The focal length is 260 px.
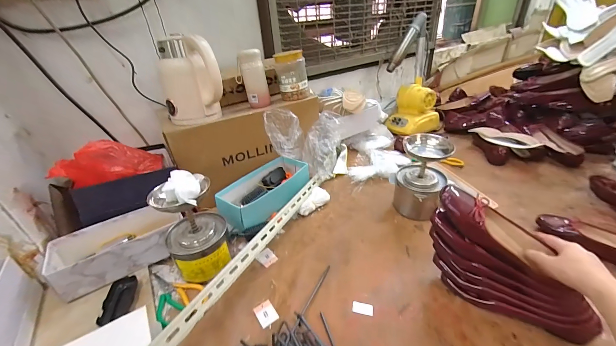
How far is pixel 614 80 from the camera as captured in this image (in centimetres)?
83.0

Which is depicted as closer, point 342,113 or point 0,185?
point 0,185

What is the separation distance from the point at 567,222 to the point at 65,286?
1215mm

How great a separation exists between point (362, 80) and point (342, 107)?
18.56 inches

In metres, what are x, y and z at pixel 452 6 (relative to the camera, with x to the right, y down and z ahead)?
(1.094, -1.258, 1.998)

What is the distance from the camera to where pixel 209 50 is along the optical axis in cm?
67.5

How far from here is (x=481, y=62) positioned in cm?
176.0

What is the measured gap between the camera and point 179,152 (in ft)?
2.59

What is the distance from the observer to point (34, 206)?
0.64m

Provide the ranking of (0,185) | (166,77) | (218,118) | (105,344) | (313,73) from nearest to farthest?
(105,344) < (0,185) < (166,77) < (218,118) < (313,73)

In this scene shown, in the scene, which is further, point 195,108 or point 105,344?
point 195,108

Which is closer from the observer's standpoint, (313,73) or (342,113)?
(342,113)

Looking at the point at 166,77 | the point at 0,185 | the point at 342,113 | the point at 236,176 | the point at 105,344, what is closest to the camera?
the point at 105,344

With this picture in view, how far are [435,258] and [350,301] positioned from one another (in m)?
0.22

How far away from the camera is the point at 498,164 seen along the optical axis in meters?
0.98

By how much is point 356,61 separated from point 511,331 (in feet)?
3.74

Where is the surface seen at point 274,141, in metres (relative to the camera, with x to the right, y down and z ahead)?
(-0.108, -0.102, 0.859)

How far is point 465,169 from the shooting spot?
985mm

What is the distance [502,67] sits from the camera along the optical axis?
1603 mm

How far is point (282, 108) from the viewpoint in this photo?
2.762 ft

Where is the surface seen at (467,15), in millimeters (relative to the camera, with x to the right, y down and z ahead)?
(1158, -1146, 1921)

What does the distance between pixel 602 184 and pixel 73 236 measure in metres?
1.45

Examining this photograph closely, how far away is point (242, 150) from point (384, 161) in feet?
1.65
